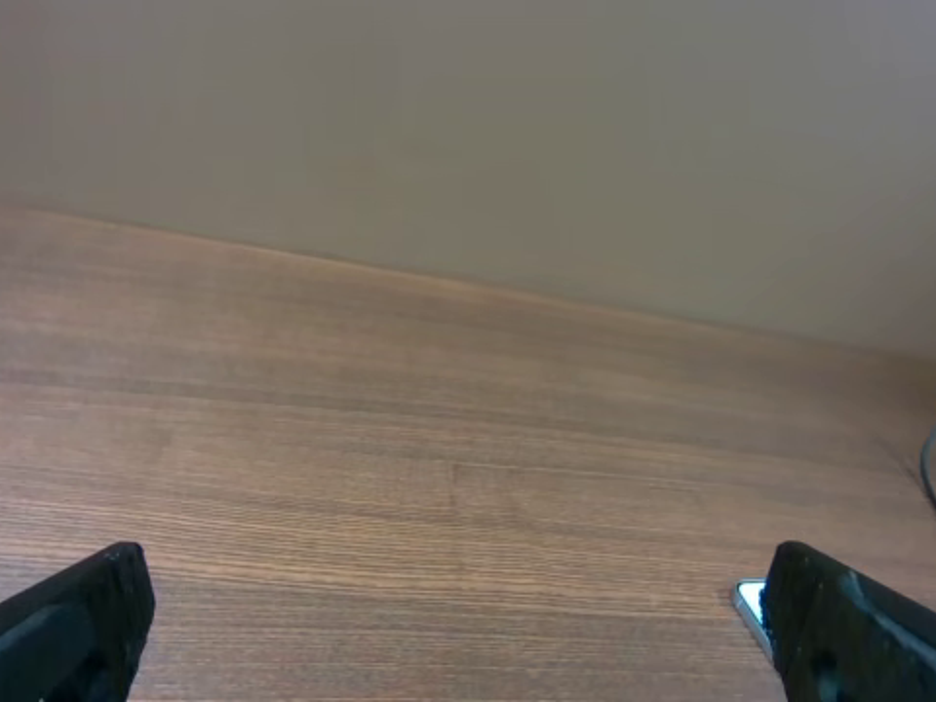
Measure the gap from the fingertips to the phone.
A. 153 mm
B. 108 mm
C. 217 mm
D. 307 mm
D

